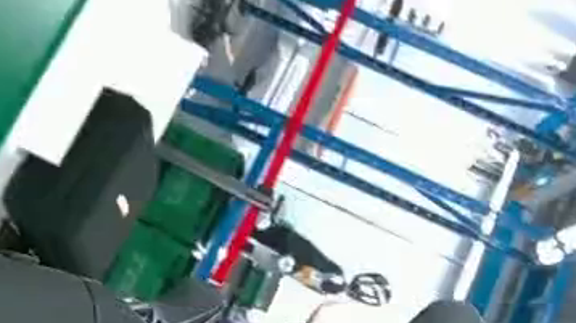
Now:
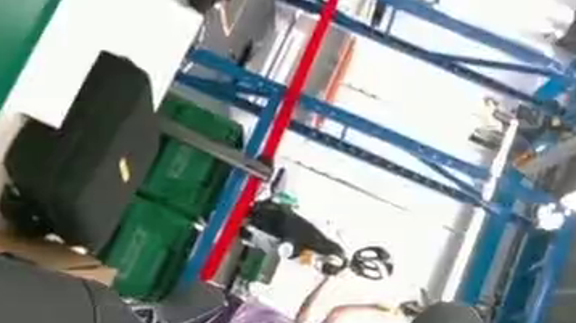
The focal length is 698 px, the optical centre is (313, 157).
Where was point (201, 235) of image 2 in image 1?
[200, 263]
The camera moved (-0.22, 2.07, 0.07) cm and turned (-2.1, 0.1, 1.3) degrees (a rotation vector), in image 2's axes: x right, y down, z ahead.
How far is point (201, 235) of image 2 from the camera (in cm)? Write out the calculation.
In image 1: (200, 263)
Lens distortion: small
Without the rotation = (200, 263) rotated by (2.1, -0.1, -1.3) degrees = (201, 240)
Disparity in y = 240 − 235 = 5 px, too small to triangulate
Depth by eye ≈ 259.8 cm
